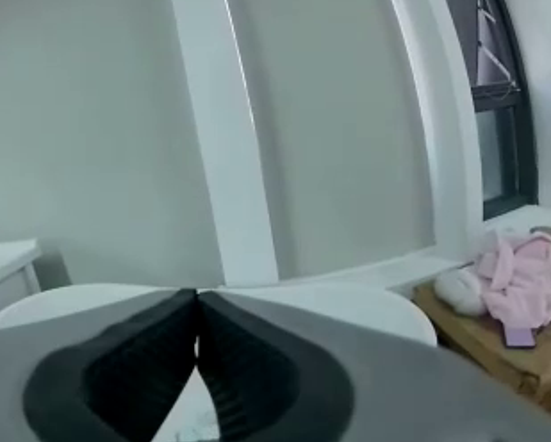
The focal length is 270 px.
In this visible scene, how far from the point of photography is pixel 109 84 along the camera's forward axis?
95.9 centimetres

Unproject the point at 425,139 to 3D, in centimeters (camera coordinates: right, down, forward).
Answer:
(73.8, -35.2, 126.6)

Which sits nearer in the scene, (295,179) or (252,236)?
(252,236)

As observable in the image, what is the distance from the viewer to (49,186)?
1.028 metres

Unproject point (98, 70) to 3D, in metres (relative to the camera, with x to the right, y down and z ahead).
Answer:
(-0.796, -0.688, 0.930)

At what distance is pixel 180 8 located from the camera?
787 millimetres

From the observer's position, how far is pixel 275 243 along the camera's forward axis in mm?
1255

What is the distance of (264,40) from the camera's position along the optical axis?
1.024 meters

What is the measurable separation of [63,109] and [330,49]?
1.320 m

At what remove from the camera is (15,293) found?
0.817 m

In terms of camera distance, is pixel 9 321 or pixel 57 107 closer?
pixel 9 321

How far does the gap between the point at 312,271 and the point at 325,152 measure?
546 mm

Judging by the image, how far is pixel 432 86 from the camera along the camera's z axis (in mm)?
1138

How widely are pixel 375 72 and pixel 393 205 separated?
61.7cm

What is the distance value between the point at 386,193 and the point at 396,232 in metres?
0.203

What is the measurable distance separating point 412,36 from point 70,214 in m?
1.893

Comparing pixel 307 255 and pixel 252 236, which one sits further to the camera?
pixel 307 255

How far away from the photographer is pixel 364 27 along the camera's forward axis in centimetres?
108.7

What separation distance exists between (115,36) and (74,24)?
0.876ft

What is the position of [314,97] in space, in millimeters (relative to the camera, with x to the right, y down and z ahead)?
(192, -527, 1125)

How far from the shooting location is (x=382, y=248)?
135.6 cm
